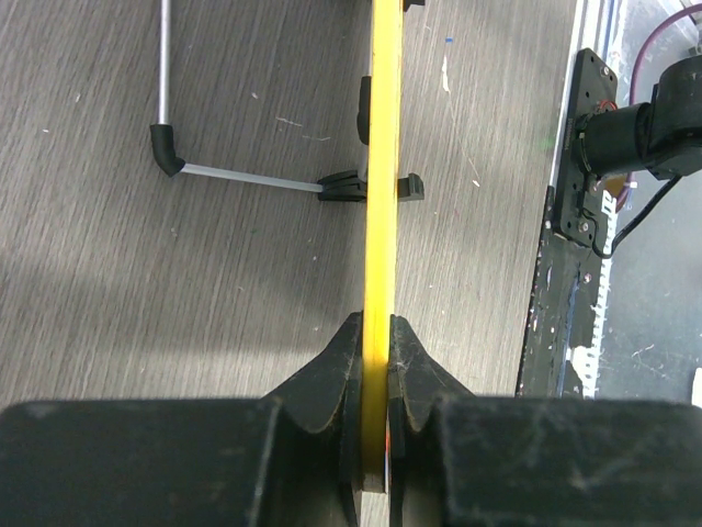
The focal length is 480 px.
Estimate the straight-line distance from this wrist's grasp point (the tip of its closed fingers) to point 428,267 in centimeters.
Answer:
21.6

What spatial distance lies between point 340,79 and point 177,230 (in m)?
0.146

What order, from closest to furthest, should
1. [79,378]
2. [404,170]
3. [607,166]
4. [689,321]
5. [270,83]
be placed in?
[79,378], [270,83], [404,170], [607,166], [689,321]

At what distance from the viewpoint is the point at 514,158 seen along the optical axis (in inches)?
16.42

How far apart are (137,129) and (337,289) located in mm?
146

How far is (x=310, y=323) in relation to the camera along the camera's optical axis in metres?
0.301

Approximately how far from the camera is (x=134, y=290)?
0.245m

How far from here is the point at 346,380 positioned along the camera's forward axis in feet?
0.298

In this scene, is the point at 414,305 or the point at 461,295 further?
the point at 461,295

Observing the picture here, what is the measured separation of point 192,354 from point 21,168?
11.8cm

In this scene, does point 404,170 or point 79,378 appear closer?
point 79,378

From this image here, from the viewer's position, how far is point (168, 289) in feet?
0.833

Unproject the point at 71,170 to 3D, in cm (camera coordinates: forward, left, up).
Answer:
(23.1, 13.1, 4.4)

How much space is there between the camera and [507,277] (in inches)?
16.15

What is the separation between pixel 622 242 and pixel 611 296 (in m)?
0.068

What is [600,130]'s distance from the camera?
17.21 inches

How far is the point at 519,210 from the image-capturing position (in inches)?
16.55

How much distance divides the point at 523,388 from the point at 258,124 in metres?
0.319

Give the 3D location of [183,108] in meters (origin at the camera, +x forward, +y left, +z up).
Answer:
(0.259, 0.089, 0.083)

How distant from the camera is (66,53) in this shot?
9.07 inches

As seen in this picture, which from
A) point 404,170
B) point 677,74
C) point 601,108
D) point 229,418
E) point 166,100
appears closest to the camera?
point 229,418

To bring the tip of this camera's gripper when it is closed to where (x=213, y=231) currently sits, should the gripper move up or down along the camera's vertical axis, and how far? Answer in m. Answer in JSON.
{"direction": "up", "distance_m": 0.037}

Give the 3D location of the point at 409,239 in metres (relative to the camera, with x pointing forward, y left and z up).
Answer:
(0.347, -0.044, 0.017)

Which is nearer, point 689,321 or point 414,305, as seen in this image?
point 414,305

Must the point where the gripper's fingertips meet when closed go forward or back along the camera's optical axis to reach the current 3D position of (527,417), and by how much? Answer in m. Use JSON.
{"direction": "back", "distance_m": 0.117}

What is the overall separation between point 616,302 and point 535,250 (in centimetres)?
16.1

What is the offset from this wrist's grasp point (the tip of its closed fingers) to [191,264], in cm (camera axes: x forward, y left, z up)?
(11.2, 9.3, 1.8)
